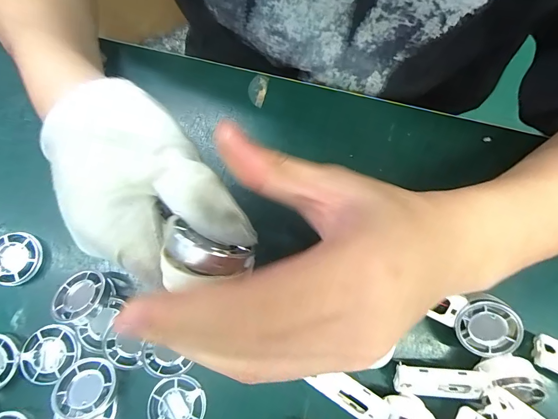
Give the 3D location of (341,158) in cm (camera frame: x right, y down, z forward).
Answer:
(5.3, -4.4, 29.1)

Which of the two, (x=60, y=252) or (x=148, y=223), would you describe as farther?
(x=60, y=252)

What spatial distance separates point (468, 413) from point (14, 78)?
440 millimetres

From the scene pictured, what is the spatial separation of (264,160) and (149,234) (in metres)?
0.060

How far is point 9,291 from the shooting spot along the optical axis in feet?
0.809

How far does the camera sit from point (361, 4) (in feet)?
0.873

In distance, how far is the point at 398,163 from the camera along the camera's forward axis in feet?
0.950

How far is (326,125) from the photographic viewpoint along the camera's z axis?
0.972 ft

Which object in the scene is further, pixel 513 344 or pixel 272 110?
pixel 272 110

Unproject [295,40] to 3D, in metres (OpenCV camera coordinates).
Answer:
(0.014, -0.141, 0.281)

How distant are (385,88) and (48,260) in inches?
12.68

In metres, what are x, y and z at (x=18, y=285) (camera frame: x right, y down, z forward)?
(-0.195, 0.057, 0.245)

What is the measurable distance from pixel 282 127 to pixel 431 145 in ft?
0.425

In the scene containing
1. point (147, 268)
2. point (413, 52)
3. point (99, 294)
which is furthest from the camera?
point (413, 52)

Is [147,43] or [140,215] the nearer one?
[140,215]

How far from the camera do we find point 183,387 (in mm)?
232

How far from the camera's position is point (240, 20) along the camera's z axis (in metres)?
0.276

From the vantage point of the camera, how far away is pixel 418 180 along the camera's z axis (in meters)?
0.287

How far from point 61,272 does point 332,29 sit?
0.956 feet

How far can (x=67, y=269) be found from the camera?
252mm

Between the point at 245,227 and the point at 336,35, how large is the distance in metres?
0.219

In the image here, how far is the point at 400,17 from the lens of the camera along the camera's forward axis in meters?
0.266

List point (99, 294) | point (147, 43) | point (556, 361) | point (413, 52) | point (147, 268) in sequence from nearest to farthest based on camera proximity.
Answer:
point (147, 268) → point (99, 294) → point (556, 361) → point (413, 52) → point (147, 43)
